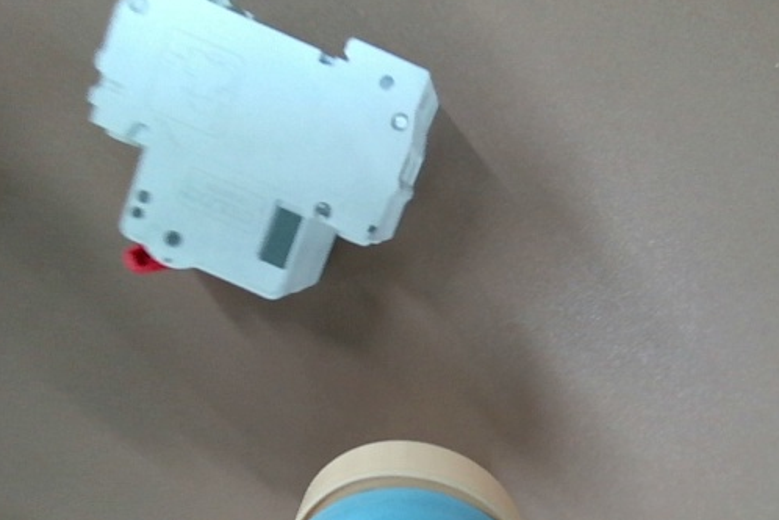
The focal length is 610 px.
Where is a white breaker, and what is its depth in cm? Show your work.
Pixel: (282, 148)
Edges: (189, 266), (291, 37)
Apparent size = √((291 - 189)² + (266 - 37)²) = 251 px
Physical size ≈ 6.1 cm
Distance from the camera = focal length · physical size / apparent size = 610 · 6.1 / 251 = 14.8 cm
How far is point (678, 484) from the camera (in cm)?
19.3
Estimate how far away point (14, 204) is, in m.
0.19
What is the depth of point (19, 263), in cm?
19.0
